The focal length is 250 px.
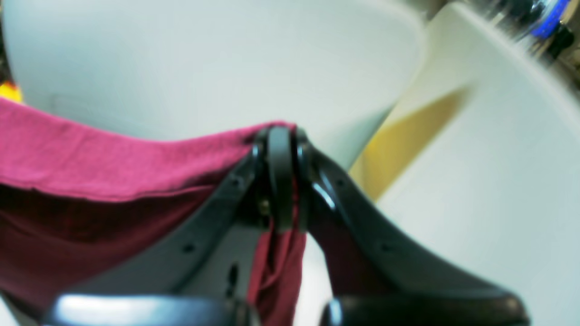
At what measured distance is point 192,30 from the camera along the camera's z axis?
0.38 metres

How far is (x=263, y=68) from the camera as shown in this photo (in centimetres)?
41.2

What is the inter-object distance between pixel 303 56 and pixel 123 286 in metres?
0.40

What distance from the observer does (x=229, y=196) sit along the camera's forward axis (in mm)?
79

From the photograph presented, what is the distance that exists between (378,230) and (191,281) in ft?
0.15

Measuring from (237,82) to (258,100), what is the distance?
1.82 inches

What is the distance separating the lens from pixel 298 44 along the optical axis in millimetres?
382

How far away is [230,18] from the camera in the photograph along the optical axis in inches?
14.44

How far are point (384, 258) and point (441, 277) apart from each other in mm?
11

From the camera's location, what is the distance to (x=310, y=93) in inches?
17.15

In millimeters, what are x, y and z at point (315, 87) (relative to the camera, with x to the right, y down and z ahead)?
(42, -130, 427)

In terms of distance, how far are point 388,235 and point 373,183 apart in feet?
2.19

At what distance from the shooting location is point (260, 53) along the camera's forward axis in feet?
1.30

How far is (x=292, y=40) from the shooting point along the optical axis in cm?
37.8

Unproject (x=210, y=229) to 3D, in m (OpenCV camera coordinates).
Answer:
(-0.021, 0.017, 0.065)

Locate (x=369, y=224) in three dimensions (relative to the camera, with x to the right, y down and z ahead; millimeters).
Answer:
(21, 16, 65)

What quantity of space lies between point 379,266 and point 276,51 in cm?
39.5

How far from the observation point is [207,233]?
0.209ft
